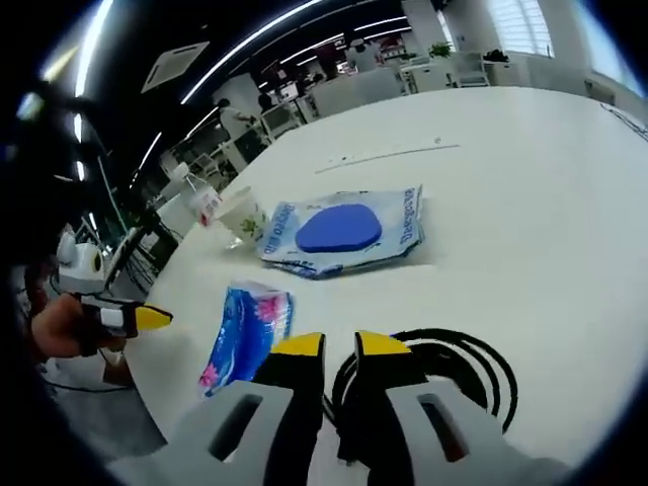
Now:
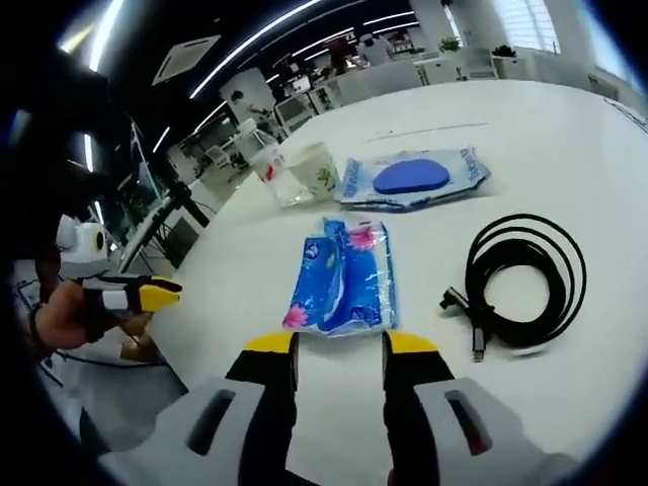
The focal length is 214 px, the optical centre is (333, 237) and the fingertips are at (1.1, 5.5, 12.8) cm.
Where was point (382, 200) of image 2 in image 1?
[296, 263]
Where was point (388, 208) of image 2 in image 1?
[302, 272]
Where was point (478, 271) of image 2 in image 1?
[345, 382]
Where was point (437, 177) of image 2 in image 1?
[366, 233]
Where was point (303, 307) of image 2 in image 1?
[216, 367]
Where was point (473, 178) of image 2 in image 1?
[404, 241]
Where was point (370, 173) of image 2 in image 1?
[299, 221]
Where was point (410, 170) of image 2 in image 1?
[337, 222]
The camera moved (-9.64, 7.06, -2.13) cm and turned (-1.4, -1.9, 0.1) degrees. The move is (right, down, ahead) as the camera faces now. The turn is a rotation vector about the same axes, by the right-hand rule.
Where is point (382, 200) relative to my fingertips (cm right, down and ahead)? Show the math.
Same point in image 1: (296, 263)
Lens distortion: small
Without the rotation = (296, 263) rotated by (1.4, 1.9, -0.1) degrees = (303, 258)
Shift in x = 303 − 382 = -79 px
Pixels from centre = 303 − 333 = -30 px
Depth = (focal length × move right − pixels from centre × move ahead) ÷ shift = (214 × (-9.64) − (-30) × (-2.13)) ÷ (-79) = (-2062.96 − 63.9) ÷ (-79) = -2126.86 ÷ (-79) = 26.9 cm
Right of the camera = (x − centre x) × depth ÷ focal length = (382 − 333) × 26.9 ÷ 214 = 6.2 cm
Down from the camera = (y − centre y) × depth ÷ focal length = (200 − 237) × 26.9 ÷ 214 = -4.7 cm
Offset = (right, down, depth) − fingertips = (6.2, -4.7, 26.9) − (1.1, 5.5, 12.8) = (5.1, -10.2, 14.1) cm
Between the fingers? no
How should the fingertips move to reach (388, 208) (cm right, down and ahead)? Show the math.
Same point in image 1: (302, 272)
Lens distortion: small
Without the rotation = (302, 272) rotated by (1.4, 1.9, -0.1) degrees = (309, 267)
Shift in x = 309 − 388 = -79 px
Pixels from centre = 309 − 333 = -24 px
Depth = (focal length × move right − pixels from centre × move ahead) ÷ shift = (214 × (-9.64) − (-24) × (-2.13)) ÷ (-79) = (-2062.96 − 51.12) ÷ (-79) = -2114.08 ÷ (-79) = 26.8 cm
Right of the camera ≈ 7.0 cm
Down from the camera ≈ -3.8 cm
Offset = (right, down, depth) − fingertips = (7.0, -3.8, 26.8) − (1.1, 5.5, 12.8) = (5.9, -9.3, 14.0) cm
Between the fingers? no
